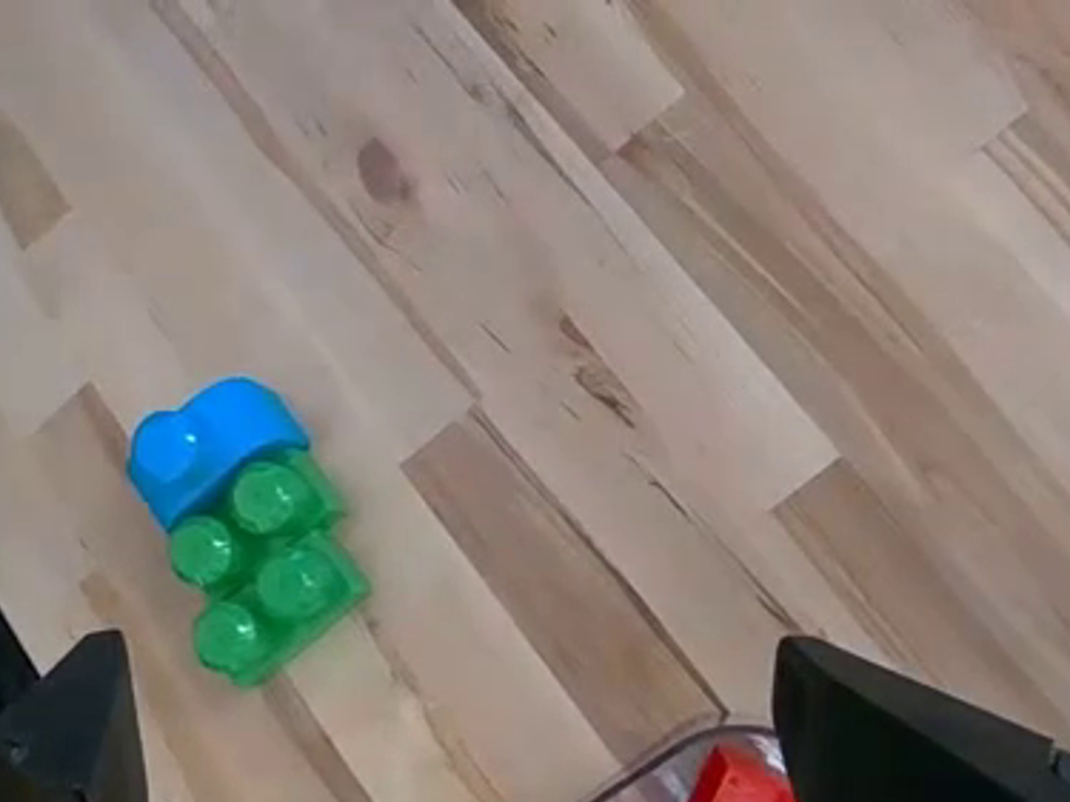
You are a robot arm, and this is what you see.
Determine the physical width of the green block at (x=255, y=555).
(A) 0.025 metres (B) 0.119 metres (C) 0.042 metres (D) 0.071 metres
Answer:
(D)
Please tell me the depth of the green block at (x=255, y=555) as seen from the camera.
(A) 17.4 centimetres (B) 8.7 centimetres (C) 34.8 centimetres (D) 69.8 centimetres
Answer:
(C)
